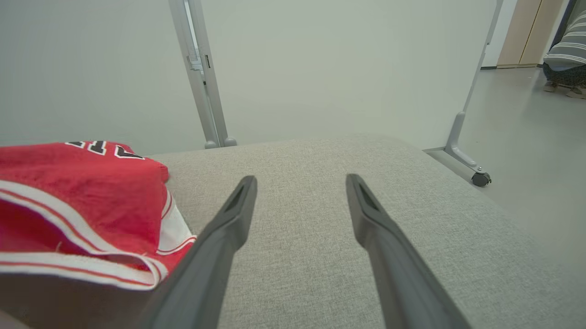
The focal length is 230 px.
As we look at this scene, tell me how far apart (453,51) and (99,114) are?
1.14 metres

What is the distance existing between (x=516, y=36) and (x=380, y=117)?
3.47m

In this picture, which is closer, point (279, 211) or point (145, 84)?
point (279, 211)

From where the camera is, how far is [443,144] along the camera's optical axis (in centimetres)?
101.3

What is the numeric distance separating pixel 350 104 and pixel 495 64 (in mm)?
3446

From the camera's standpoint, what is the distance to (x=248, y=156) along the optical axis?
15.34 inches

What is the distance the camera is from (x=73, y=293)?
19.1 centimetres

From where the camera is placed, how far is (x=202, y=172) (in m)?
0.35

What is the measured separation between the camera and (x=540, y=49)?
2899mm

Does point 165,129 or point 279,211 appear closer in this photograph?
point 279,211

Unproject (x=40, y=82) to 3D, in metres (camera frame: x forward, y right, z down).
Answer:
(0.524, -0.620, -0.201)

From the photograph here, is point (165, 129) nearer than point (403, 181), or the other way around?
point (403, 181)

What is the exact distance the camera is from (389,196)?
0.30m

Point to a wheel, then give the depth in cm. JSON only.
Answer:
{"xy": [476, 175], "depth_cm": 90.7}

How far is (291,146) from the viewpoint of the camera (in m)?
0.42

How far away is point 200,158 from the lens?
0.39 metres

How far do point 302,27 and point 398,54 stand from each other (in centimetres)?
33.8

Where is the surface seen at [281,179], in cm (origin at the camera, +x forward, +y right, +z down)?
(32.8, -1.5, 2.2)
